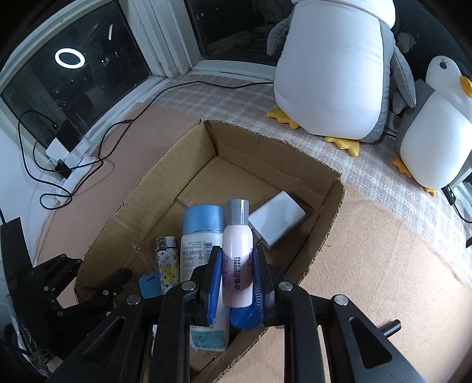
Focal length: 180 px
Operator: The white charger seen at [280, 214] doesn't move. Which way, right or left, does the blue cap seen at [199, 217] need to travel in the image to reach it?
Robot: right
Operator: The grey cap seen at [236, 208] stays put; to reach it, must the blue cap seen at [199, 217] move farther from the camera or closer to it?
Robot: closer
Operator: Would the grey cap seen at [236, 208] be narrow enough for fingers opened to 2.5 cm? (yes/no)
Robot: yes
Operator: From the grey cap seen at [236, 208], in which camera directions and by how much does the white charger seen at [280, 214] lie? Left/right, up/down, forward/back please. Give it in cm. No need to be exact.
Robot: 4 cm to the right, then 1 cm down, then 5 cm forward
